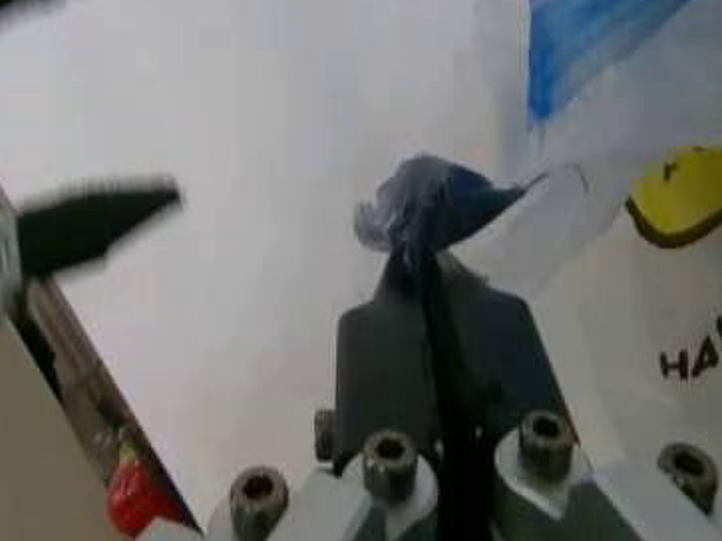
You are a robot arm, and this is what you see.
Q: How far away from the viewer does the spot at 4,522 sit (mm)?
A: I'd say 1828 millimetres.
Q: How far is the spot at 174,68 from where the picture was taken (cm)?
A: I'd estimate 58.2 centimetres.
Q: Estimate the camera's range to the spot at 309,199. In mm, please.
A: Roughly 553 millimetres from the viewpoint.
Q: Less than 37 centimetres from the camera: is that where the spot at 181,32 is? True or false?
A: false
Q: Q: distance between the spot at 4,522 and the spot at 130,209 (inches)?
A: Best guess: 75.8 inches.
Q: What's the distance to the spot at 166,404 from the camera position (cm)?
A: The camera is 78.6 centimetres from the spot at 166,404.
